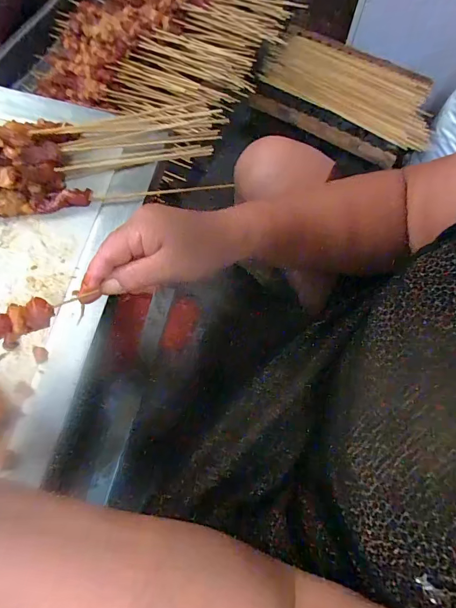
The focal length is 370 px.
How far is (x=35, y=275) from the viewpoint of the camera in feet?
1.12

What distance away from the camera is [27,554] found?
19.8 cm

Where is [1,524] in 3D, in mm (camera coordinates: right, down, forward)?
(-119, 116, 201)

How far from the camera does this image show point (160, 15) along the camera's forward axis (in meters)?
0.58

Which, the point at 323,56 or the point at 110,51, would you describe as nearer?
the point at 110,51

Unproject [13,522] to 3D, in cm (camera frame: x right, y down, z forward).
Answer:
(-11.5, 11.7, 20.5)

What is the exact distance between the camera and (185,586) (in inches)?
8.19

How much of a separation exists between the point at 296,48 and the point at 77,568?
0.87 meters

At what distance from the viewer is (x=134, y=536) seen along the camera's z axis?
223 mm

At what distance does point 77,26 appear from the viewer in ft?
1.85

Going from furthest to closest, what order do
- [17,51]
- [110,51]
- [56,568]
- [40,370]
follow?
[17,51], [110,51], [40,370], [56,568]

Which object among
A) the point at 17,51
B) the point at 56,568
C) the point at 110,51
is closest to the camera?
the point at 56,568

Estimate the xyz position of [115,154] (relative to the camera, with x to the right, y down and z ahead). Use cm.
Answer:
(-10.7, -14.5, 35.8)

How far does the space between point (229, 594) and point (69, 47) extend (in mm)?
718

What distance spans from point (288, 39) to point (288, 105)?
0.16 m

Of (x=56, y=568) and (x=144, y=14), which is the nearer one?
(x=56, y=568)

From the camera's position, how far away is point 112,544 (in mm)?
214

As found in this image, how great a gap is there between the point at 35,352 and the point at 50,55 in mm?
525

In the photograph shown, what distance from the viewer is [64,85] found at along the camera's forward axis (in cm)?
57.1

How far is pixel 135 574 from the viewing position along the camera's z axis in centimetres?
20.6

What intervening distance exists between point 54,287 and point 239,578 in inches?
10.61

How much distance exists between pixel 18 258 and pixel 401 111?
730 millimetres

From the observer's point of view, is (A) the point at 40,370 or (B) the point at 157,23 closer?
(A) the point at 40,370
